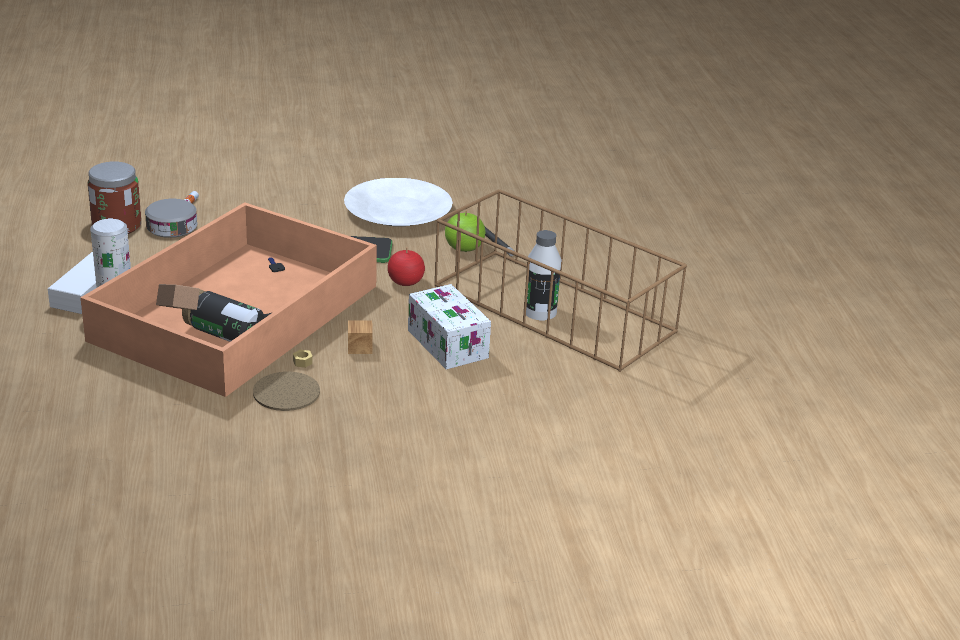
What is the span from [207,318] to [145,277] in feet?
0.48

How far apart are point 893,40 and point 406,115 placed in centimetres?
129.3

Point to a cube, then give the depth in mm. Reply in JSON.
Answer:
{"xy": [360, 337], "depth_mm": 2076}

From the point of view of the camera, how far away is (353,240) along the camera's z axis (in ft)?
7.33

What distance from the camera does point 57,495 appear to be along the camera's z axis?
177.3 cm

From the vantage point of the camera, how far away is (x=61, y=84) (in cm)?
292.2

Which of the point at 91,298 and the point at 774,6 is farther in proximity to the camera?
the point at 774,6

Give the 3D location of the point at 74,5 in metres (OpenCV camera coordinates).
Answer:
(-0.956, -0.742, 3.341)

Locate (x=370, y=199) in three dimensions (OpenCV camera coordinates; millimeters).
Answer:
(-195, -214, 2518)

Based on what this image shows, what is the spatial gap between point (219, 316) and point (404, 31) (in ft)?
4.65

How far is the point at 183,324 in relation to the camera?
6.991ft

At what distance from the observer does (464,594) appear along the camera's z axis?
1653mm

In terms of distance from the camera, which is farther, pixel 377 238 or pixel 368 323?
pixel 377 238

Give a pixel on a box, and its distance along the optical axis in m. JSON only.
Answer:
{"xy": [449, 326], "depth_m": 2.043}

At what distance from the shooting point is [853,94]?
3092 millimetres

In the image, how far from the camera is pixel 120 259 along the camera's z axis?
83.45 inches

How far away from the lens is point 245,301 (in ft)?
7.21

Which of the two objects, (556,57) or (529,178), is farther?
(556,57)

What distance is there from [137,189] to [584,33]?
1.36 m
